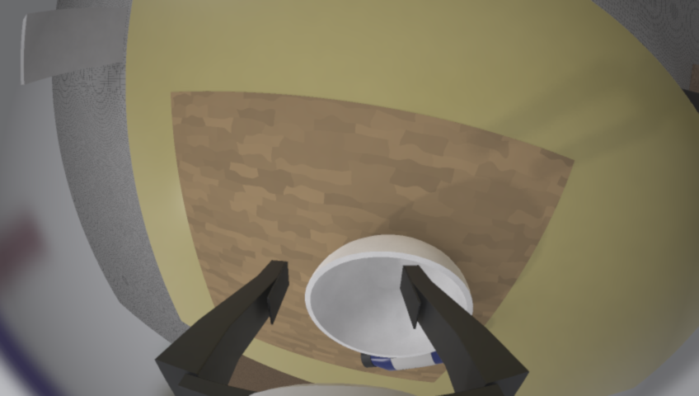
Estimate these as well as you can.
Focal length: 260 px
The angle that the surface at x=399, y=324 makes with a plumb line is 33 degrees.
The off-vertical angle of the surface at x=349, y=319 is 25 degrees.
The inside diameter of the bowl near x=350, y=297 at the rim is 12.5 centimetres.
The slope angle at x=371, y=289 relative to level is 36 degrees.
